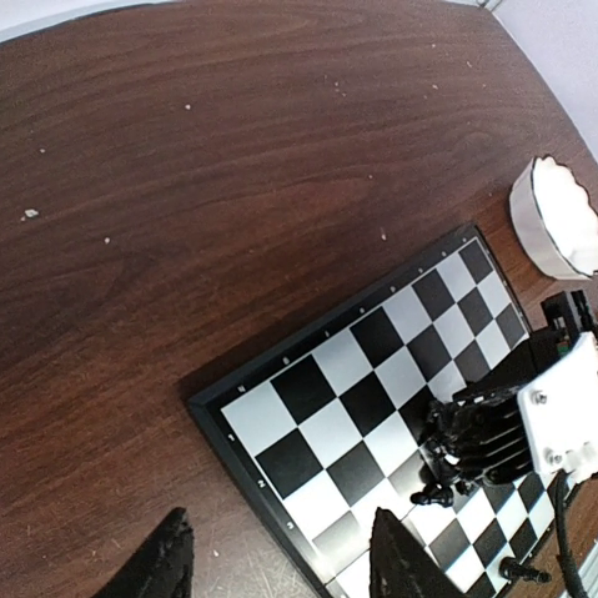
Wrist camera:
Tell me the sideways offset of the board at 328,411 relative to the end effector.
Answer:
right: 2.8 cm
How much more forward travel do the fingers need to be level with the board at 328,411?
Answer:
13.8 cm
